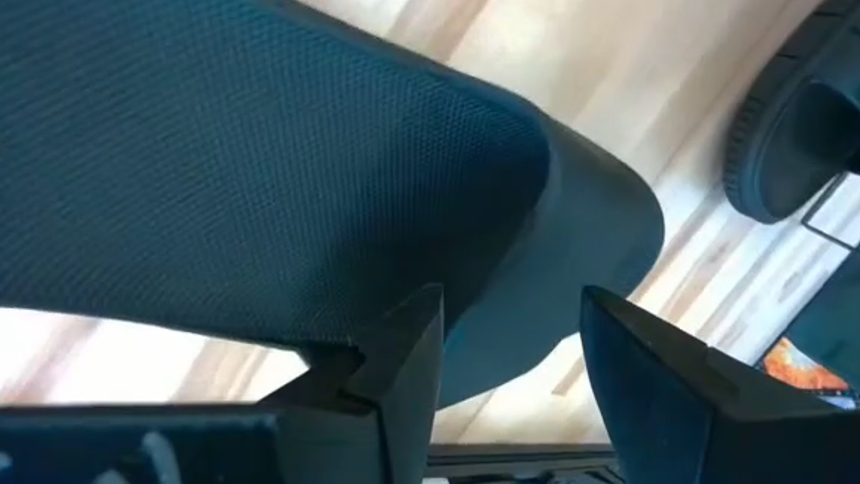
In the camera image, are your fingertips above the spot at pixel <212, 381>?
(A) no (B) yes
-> (B)
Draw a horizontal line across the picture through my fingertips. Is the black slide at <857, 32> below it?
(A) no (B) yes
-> (A)
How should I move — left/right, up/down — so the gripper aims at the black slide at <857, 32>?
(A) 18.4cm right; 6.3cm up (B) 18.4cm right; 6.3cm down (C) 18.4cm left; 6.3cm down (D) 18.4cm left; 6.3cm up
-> (A)
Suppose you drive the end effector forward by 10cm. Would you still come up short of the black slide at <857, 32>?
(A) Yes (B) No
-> (A)
